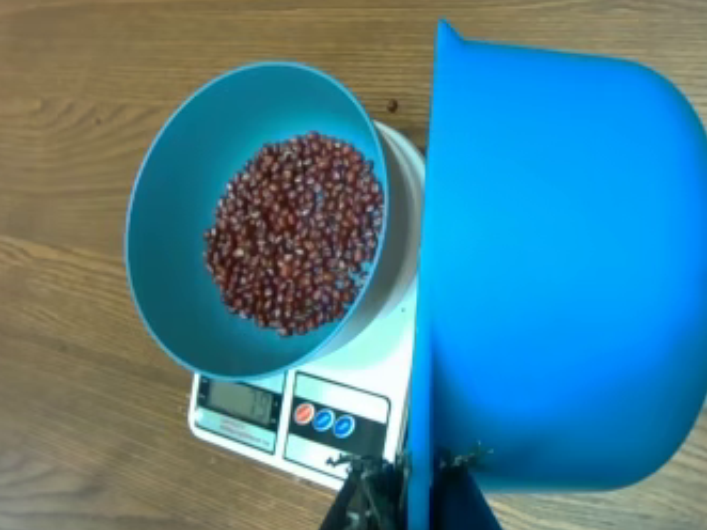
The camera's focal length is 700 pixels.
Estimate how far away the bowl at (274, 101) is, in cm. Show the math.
Actual size ≈ 16.5 cm
Edges: (258, 65), (258, 377)
Size in the image = 377 − 65 = 312 px
Depth = focal length × actual size / size in the image = 700 × 16.5 / 312 = 37.0 cm
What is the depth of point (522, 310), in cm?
9.2
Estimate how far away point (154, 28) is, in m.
0.55
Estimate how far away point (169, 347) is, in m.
0.36
